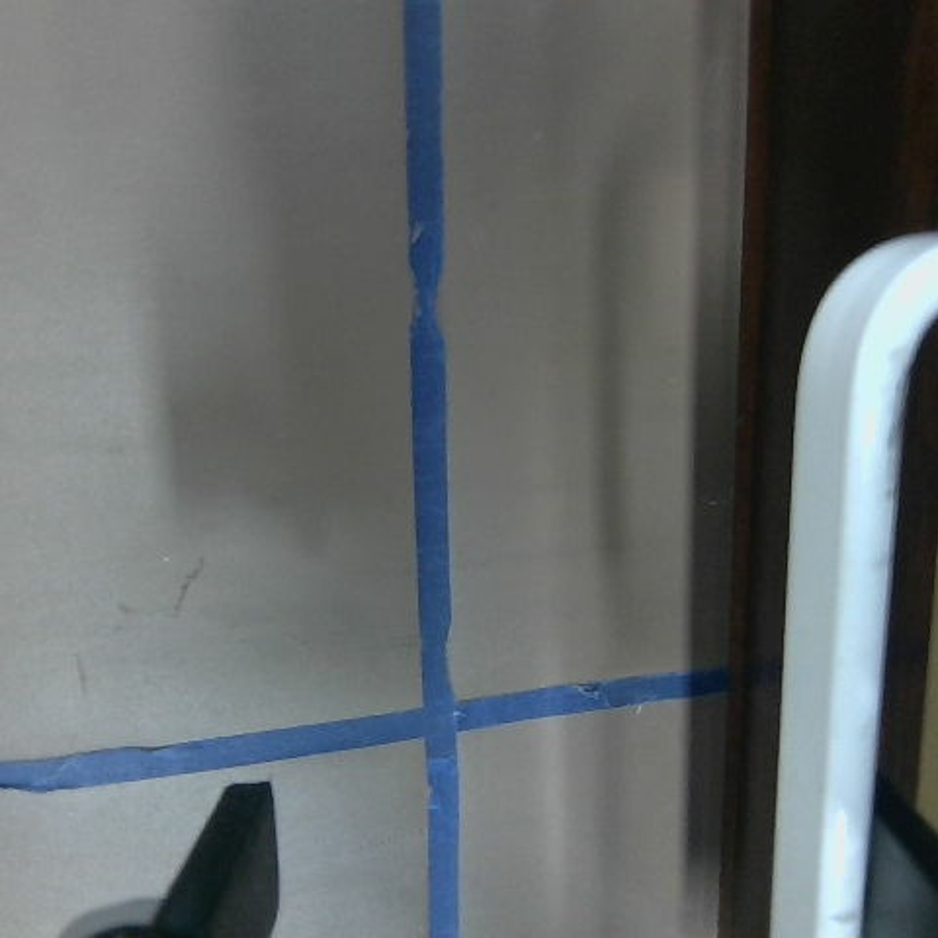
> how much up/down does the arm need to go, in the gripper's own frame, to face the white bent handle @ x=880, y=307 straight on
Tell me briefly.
Around 84 mm up, I think.
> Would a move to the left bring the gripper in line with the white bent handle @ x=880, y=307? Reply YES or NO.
NO
